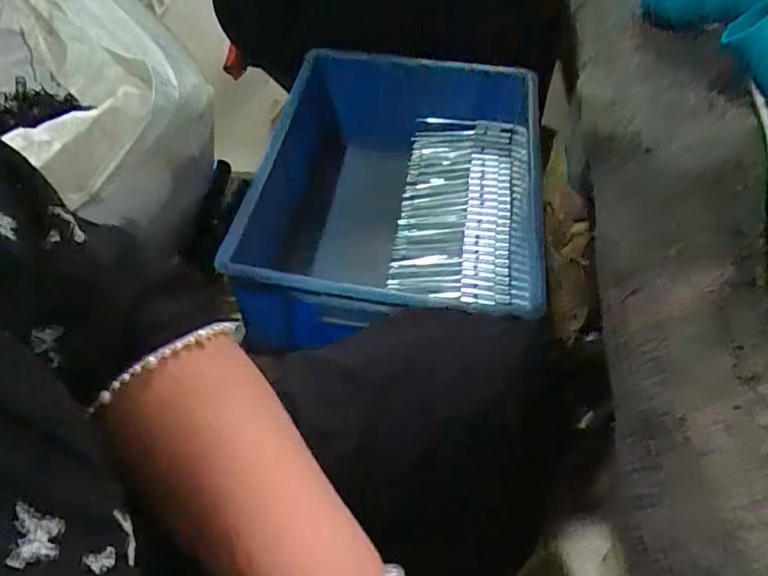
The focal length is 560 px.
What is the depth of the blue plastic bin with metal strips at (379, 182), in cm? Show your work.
Edge pixels: (215, 257), (544, 254)
True span ≈ 37.2 cm
Span in pixels = √((544 − 215)² + (257 − 254)²) = 329 px
Depth = focal length × true span ÷ span in pixels = 560 × 37.2 ÷ 329 = 63.3 cm
